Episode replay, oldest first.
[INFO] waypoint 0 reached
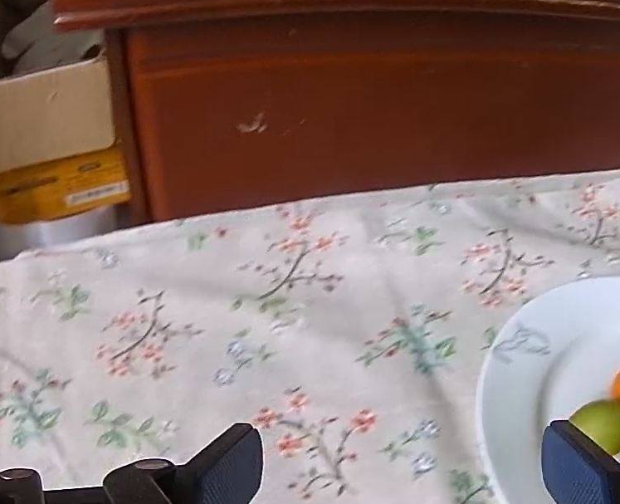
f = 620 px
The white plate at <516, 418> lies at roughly 26.6 cm from the camera.
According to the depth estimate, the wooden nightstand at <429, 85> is 33.6 cm from the camera.
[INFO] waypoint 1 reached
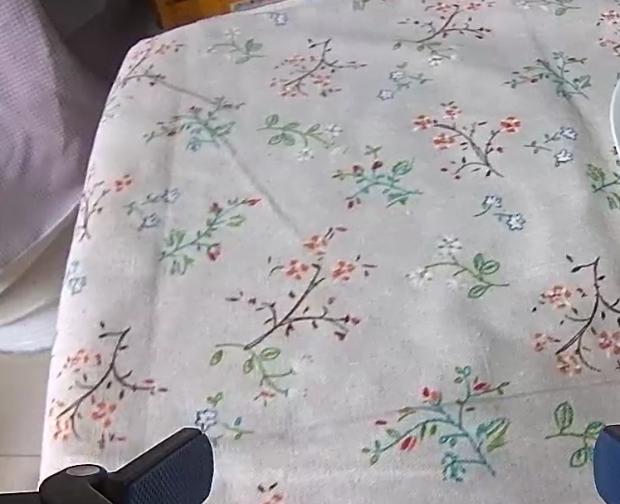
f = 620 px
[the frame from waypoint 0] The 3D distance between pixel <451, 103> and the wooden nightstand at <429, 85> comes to 2.1 cm.
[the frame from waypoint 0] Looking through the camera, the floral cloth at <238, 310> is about 32.8 cm away.
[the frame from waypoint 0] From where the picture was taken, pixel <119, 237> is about 36.1 cm away.
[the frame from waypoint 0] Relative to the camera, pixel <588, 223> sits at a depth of 38.6 cm.
